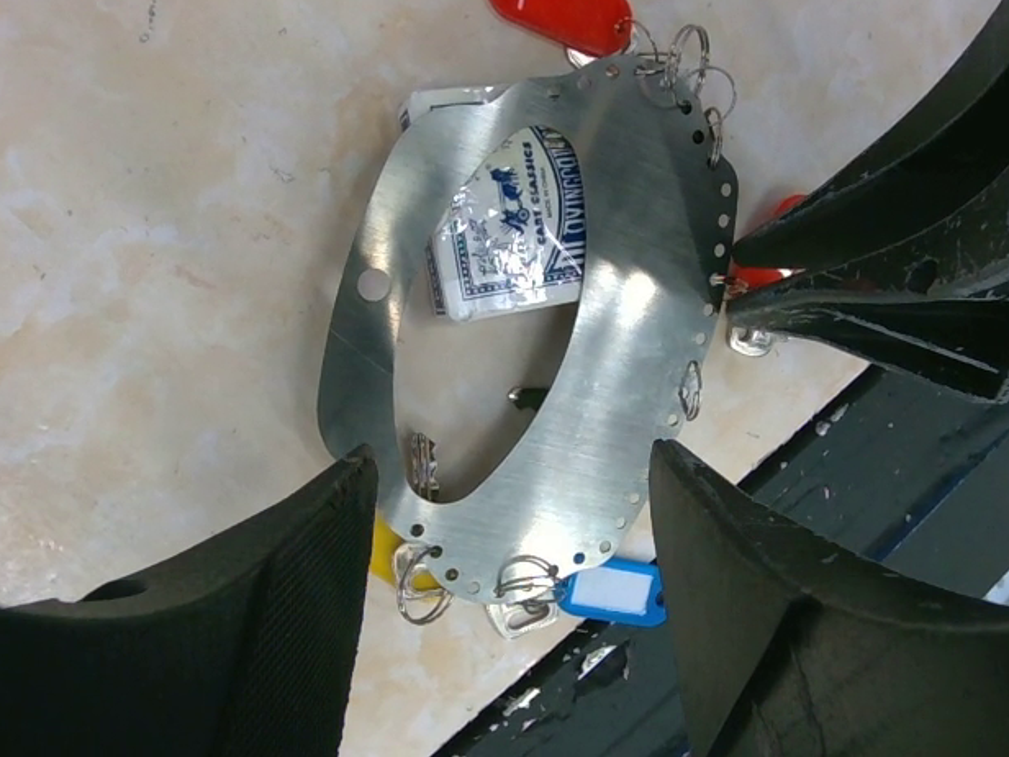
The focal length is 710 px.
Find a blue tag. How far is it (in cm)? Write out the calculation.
Position in the image: (610, 590)
Edge pixels: (611, 622), (621, 559)
Apparent size = √((621 - 611)² + (622 - 559)²) = 64 px
True size ≈ 2.2 cm
Distance from the camera = focal length · true size / apparent size = 710 · 2.2 / 64 = 24.4 cm
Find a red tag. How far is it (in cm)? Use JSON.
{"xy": [565, 5], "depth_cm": 22.0}
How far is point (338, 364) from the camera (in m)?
0.197
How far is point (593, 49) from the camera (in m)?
0.226
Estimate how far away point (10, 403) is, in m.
0.188
